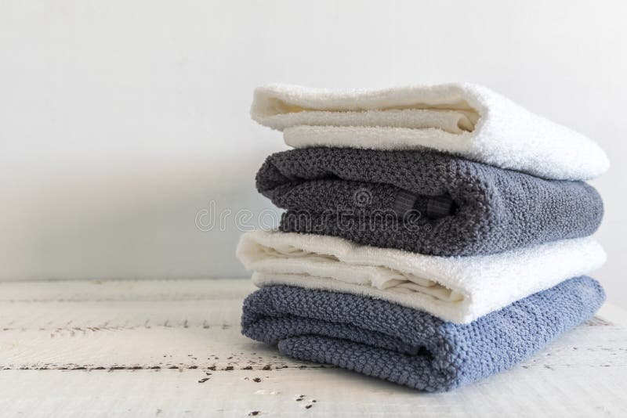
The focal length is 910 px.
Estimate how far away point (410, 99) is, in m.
0.819
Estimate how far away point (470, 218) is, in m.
0.785
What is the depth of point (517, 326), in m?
0.852
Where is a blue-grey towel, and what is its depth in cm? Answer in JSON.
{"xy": [414, 333], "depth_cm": 80.1}
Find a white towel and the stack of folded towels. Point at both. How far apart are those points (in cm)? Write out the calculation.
White towel: pixel (415, 271), depth ~ 80.2 cm
Stack of folded towels: pixel (422, 231), depth ~ 81.6 cm
Offset across the image ~ 3.6 cm
Depth offset = 81.6 - 80.2 = 1.4 cm
Total distance = sqrt(offset across the image**2 + depth offset**2) = sqrt(3.6**2 + 1.4**2) = 3.9 cm
